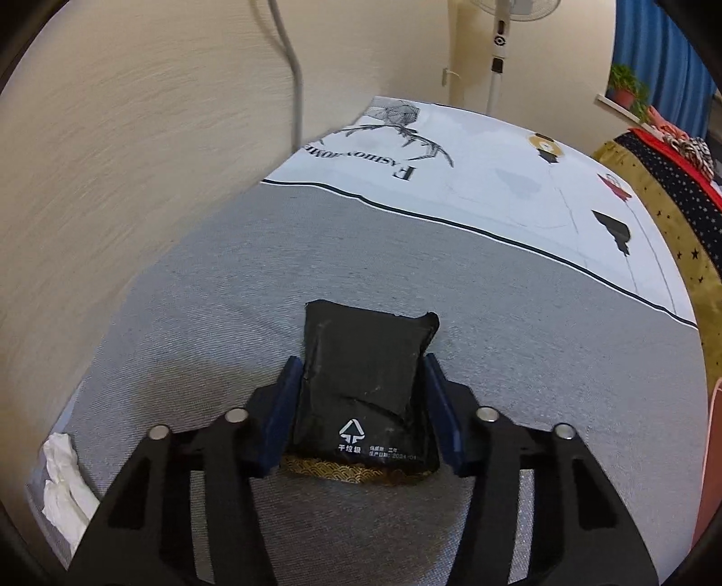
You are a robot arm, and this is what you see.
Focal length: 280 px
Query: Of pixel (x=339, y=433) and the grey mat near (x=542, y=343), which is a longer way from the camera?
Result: the grey mat near (x=542, y=343)
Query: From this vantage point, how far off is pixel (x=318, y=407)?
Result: 107 millimetres
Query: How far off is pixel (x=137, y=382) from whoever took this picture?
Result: 110 millimetres
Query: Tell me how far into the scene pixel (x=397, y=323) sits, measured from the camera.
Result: 129 millimetres
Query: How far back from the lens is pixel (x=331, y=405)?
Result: 108 millimetres
